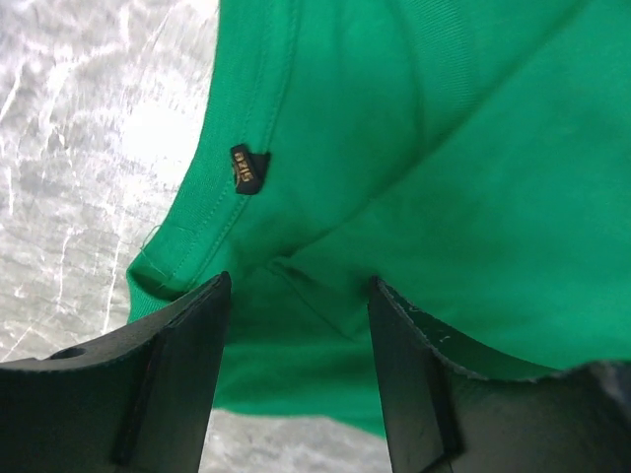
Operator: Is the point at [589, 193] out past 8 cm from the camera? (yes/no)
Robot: yes
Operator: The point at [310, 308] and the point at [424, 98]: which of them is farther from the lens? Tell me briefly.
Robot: I think the point at [310, 308].
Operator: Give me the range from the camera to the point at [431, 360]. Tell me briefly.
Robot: About 7.4 cm.
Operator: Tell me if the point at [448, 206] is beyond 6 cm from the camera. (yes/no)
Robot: yes
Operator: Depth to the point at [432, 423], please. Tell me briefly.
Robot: Its depth is about 7.0 cm.
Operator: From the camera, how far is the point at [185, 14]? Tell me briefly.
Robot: About 12.9 cm.
